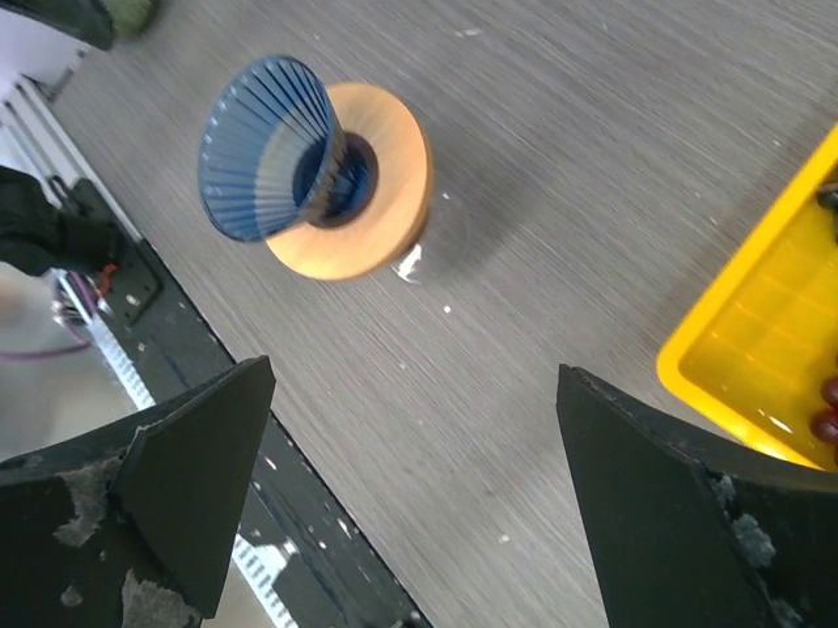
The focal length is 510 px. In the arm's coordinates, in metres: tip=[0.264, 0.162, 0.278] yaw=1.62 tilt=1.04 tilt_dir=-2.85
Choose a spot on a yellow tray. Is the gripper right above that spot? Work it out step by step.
Yellow tray: pixel (749, 359)
Spot straight below the gripper: (544, 375)
Error right in the picture ≈ 0.137 m
Error up in the picture ≈ 0.011 m
Picture right, in the arm's axes = (cos(yaw), sin(yaw)) = (cos(1.62), sin(1.62)) = (-0.049, 0.999)
Picture up, in the arm's axes = (-sin(yaw), cos(yaw)) = (-0.999, -0.049)
Move = error right × picture right + error up × picture up = 0.137 × (-0.049, 0.999) + 0.011 × (-0.999, -0.049) = (-0.018, 0.136) m
Goal = tip + move = (0.264, 0.162) + (-0.018, 0.136) = (0.246, 0.298) m
Distance to move = √((-0.018)² + 0.136²) = 0.137 m
Lined up (within 0.02 m)? 0.137 ≥ 0.02, so no
